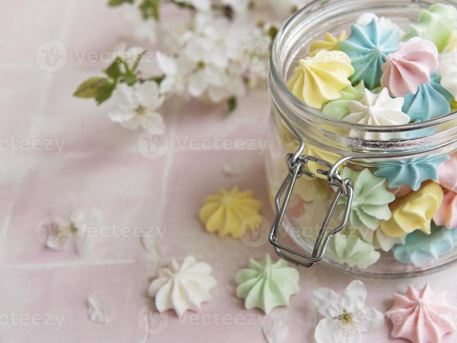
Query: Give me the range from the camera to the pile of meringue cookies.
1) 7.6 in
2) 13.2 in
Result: 2) 13.2 in
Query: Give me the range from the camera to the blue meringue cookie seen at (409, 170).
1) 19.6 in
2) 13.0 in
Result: 2) 13.0 in
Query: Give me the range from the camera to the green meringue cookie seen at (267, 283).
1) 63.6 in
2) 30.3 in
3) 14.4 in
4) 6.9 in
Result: 3) 14.4 in
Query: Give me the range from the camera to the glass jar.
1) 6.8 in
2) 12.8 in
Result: 2) 12.8 in
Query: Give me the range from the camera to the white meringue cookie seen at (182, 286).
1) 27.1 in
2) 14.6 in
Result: 2) 14.6 in
